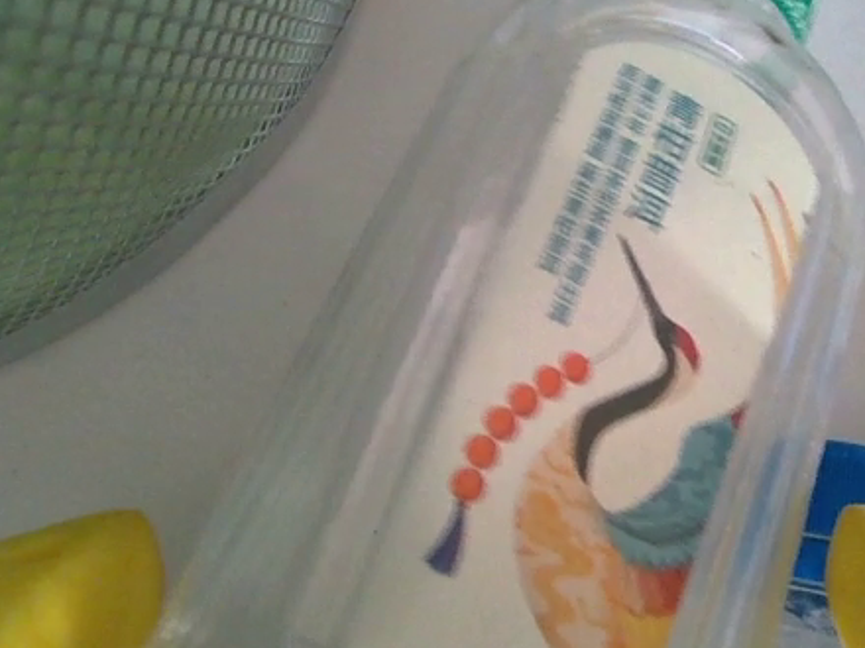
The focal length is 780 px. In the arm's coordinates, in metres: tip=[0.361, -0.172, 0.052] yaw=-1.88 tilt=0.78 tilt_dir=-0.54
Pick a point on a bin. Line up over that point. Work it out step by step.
Bin: pixel (67, 48)
Spot straight below the gripper: (493, 549)
Offset right in the image ≈ -0.043 m
Offset up in the image ≈ 0.042 m
Image right, in the arm's axes = (cos(yaw), sin(yaw)) = (cos(-1.88), sin(-1.88)) = (-0.304, -0.953)
Image up, in the arm's axes = (-sin(yaw), cos(yaw)) = (0.953, -0.304)
Move = offset right × image right + offset up × image up = -0.043 × (-0.304, -0.953) + 0.042 × (0.953, -0.304) = (0.053, 0.028) m
New position = tip + move = (0.361, -0.172) + (0.053, 0.028) = (0.414, -0.144) m
Length of the move = √(0.053² + 0.028²) = 0.060 m
Lined up before the move (within 0.02 m)? 0.060 ≥ 0.02, so no
